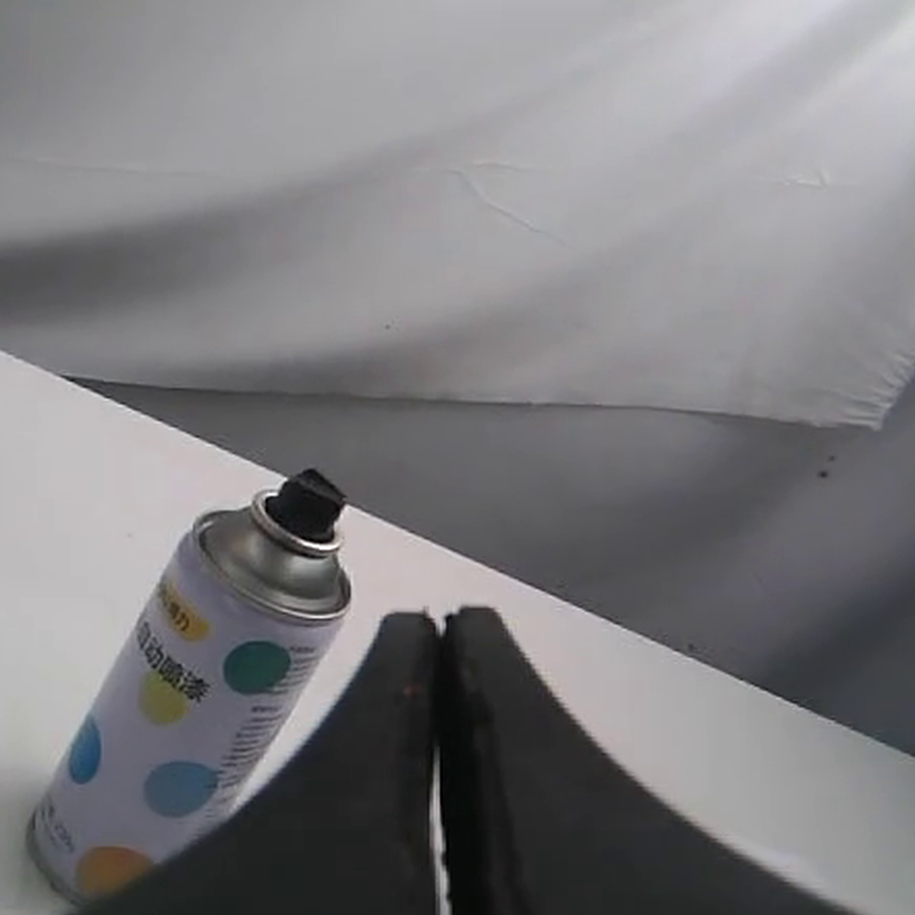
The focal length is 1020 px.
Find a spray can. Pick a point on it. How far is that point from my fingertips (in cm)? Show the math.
Where the fingertips would meet: pixel (446, 724), depth ≈ 12.0 cm
Spray can: pixel (187, 714), depth ≈ 32.0 cm
Ahead = object depth - fingertip depth = 32.0 - 12.0 = 20.0 cm
Right of the fingertips ≈ -7.8 cm
Down from the fingertips ≈ 5.0 cm
Total distance = √(ahead² + right² + down²) = √(20.0² + (-7.8)² + 5.0²) = 22.0 cm
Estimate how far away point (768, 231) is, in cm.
94.9
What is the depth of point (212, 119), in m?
0.845
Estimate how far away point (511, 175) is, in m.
0.901
